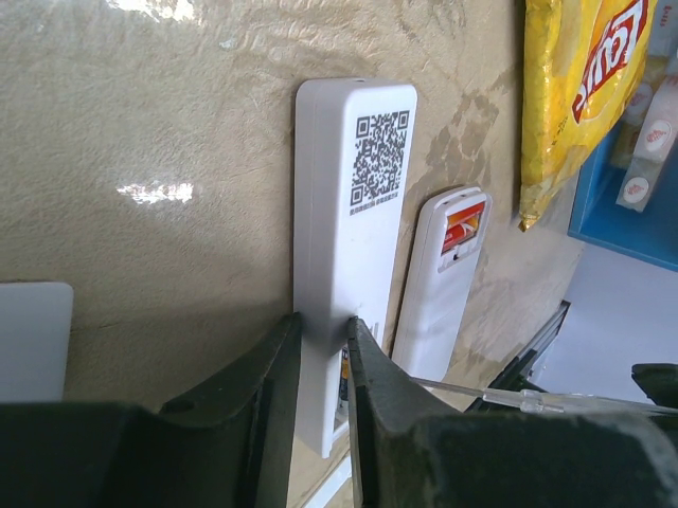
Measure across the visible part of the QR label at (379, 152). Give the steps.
True span ≈ 2.8 cm
Edge pixels: (375, 205), (383, 114)
Apparent span = sqrt((383 - 375)^2 + (205 - 114)^2) = 91 px
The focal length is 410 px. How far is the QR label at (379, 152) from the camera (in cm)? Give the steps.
Depth = focal length * true span / apparent span = 410 * 2.8 / 91 = 12.6 cm
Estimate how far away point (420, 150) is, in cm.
17.9
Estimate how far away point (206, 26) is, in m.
0.091
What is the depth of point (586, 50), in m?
0.237
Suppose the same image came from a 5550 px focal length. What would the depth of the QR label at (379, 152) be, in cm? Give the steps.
Depth = focal length * true span / apparent span = 5550 * 2.8 / 91 = 170.8 cm
